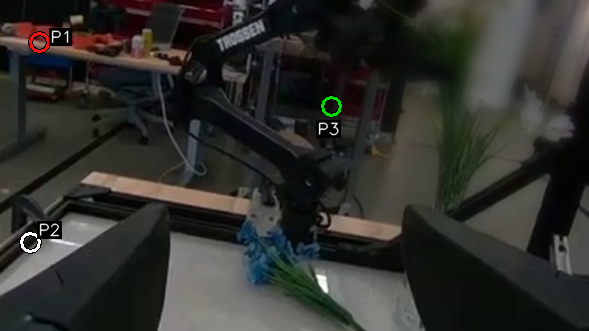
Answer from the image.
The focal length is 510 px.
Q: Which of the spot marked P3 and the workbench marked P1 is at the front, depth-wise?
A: The workbench marked P1
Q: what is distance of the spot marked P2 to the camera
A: Roughly 0.68 m
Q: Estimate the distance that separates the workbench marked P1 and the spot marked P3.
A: Roughly 1.88 m
